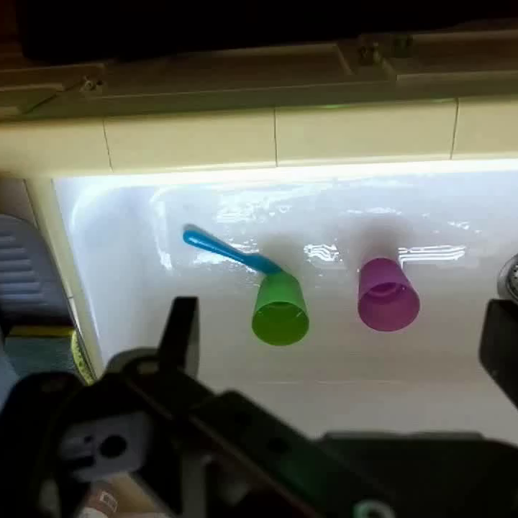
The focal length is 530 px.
Input: To put the green cup at <280, 314> where the purple cup at <389, 301> is, should it go right or left in the photo?
(A) left
(B) right
Output: B
Input: Considering only width, is the purple cup at <389, 301> too wide to pass between fingers opened to 3 centimeters?
(A) No
(B) Yes
Output: B
Input: With an aperture of 2.9 centimeters, is the gripper wide enough for the green cup at <280, 314>?
(A) Yes
(B) No
Output: B
